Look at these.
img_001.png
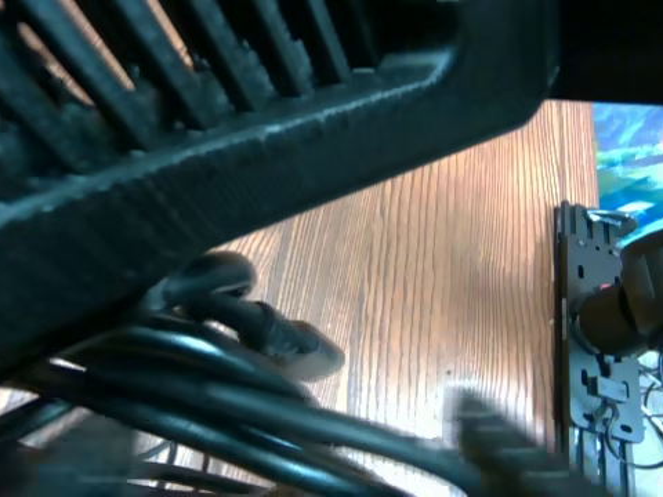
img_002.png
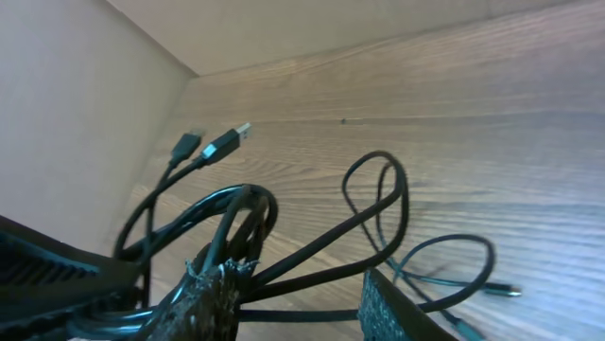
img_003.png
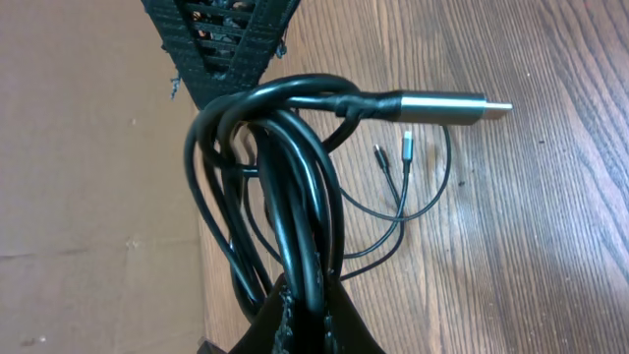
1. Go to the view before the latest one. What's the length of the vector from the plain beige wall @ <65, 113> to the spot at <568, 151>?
In the real scene, the plain beige wall @ <65, 113> and the spot at <568, 151> are separated by 40.2 in, point to point.
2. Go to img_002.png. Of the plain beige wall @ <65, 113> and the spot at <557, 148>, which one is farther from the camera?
Of the spot at <557, 148> and the plain beige wall @ <65, 113>, the more distant from the viewpoint is the plain beige wall @ <65, 113>.
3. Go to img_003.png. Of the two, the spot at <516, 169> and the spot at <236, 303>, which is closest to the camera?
The nearer to the camera, of the spot at <516, 169> and the spot at <236, 303>, is the spot at <516, 169>.
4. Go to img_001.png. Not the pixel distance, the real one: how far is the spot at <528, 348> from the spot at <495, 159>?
The distance of the spot at <528, 348> from the spot at <495, 159> is about 9.2 in.
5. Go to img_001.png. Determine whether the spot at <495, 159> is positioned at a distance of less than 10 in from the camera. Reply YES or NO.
NO
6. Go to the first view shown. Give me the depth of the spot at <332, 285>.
By my estimate, the spot at <332, 285> is 17.4 in from the camera.
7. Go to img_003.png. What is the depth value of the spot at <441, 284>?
The spot at <441, 284> is at a depth of 13.4 in.
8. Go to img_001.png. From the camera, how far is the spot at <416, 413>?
The distance from the camera to the spot at <416, 413> comes out to 15.9 in.
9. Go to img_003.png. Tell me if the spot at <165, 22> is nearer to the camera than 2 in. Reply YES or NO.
NO
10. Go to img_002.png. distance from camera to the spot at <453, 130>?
Looking through the camera, the spot at <453, 130> is about 15.3 in away.
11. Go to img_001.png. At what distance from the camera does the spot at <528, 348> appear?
The spot at <528, 348> sits 17.9 in from the camera.
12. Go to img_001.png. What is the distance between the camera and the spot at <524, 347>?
The spot at <524, 347> sits 17.9 in from the camera.
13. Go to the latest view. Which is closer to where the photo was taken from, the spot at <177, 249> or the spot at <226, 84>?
Comparing how far the spot at <177, 249> and the spot at <226, 84> are from the camera, the nearer is the spot at <226, 84>.
